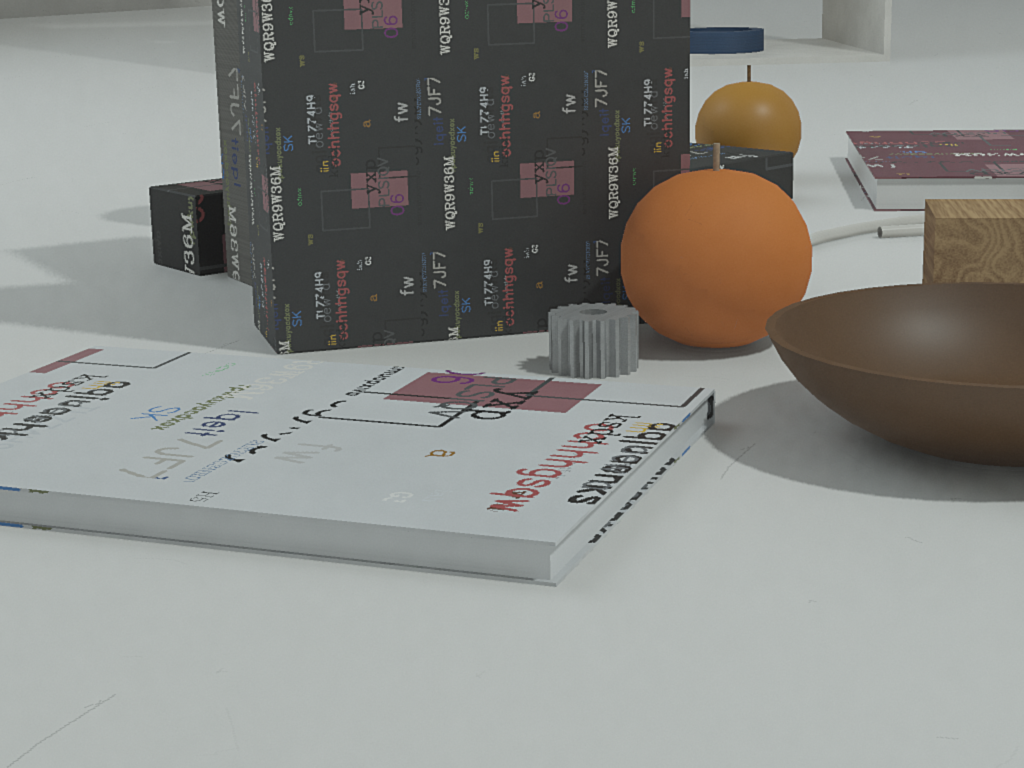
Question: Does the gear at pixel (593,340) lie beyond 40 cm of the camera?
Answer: yes

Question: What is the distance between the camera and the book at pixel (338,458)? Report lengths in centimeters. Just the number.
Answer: 52.6

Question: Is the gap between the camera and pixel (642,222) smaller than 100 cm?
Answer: yes

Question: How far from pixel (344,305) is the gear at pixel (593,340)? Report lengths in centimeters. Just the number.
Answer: 10.7

